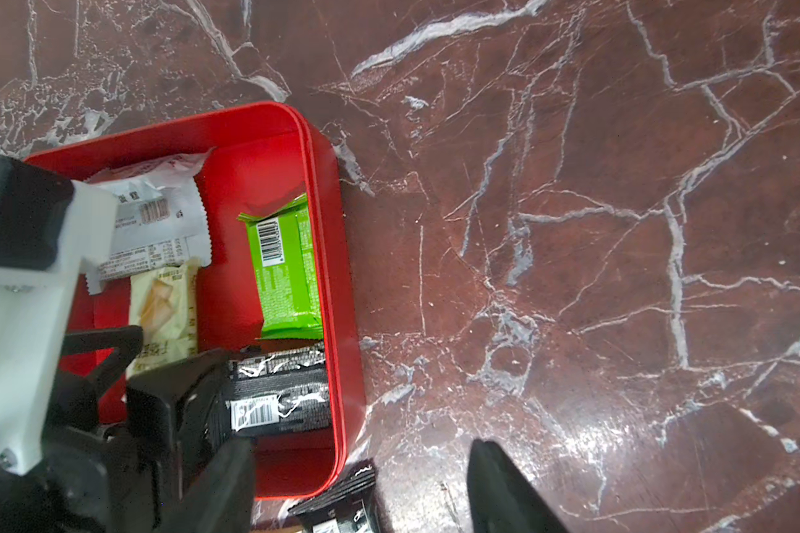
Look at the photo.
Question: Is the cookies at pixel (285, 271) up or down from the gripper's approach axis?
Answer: In the gripper frame, the vertical direction toward the cookies at pixel (285, 271) is down.

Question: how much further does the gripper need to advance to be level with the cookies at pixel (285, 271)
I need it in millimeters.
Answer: Approx. 149 millimeters.

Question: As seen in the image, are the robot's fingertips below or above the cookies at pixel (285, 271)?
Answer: In the image, the robot's fingertips are below the cookies at pixel (285, 271).

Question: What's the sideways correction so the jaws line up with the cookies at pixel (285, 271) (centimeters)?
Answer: Roughly 4.5 centimeters to the left for the cookies at pixel (285, 271).

